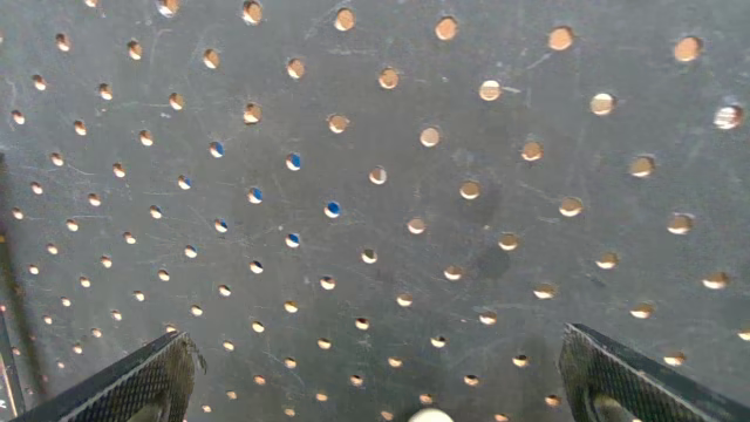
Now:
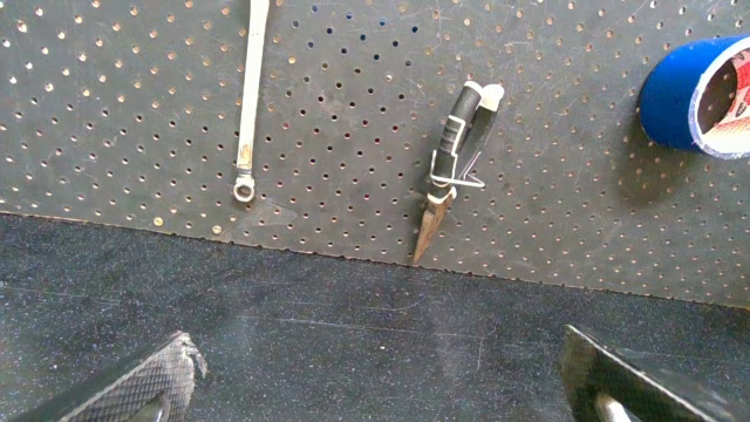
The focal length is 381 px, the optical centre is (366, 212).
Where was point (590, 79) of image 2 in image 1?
out of view
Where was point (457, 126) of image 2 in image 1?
out of view
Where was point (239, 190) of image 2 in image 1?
out of view
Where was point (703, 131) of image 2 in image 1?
out of view
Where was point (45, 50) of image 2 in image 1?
out of view
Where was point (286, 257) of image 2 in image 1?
out of view
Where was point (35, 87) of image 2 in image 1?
out of view
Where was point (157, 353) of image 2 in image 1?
on the gripper
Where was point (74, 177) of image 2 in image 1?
out of view
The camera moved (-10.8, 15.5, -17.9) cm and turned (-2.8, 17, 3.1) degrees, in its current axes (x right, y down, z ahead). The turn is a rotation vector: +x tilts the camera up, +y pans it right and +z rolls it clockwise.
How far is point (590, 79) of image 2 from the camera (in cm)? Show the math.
In image 1: out of view, so can't triangulate
Estimated depth ≈ 31.5 cm
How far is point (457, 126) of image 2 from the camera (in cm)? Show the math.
In image 1: out of view, so can't triangulate
Estimated depth ≈ 30.3 cm
